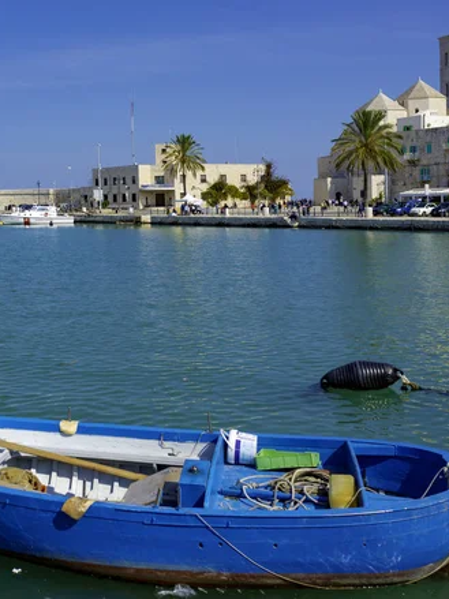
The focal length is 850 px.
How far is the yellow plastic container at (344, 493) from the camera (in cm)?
844.5
